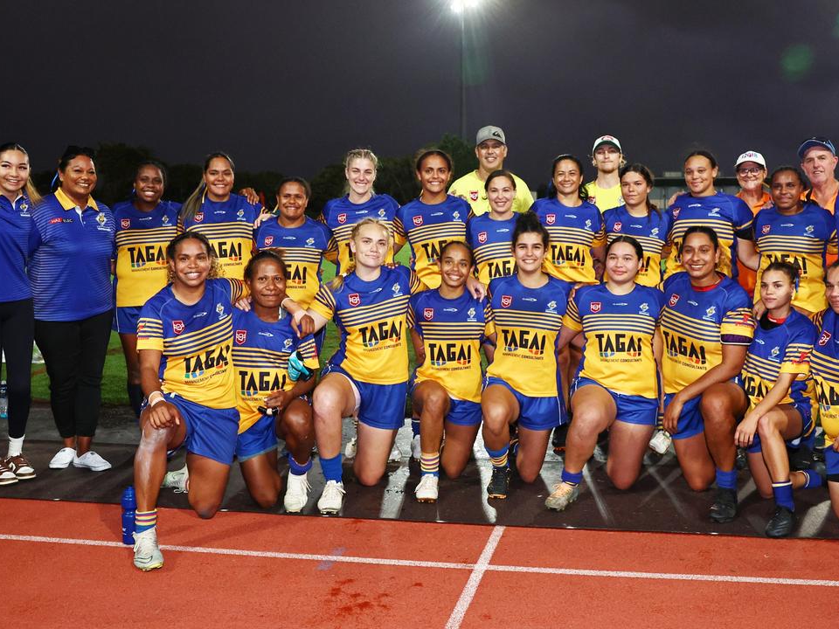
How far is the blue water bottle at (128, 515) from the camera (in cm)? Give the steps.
Edges: (127, 487), (129, 545)
Actual size ≈ 30.7 cm
Size in pixels = √((129 - 127)² + (545 - 487)²) = 58 px
Focal length ≈ 800 px
Depth = focal length × actual size / size in pixels = 800 × 30.7 / 58 = 423.4 cm
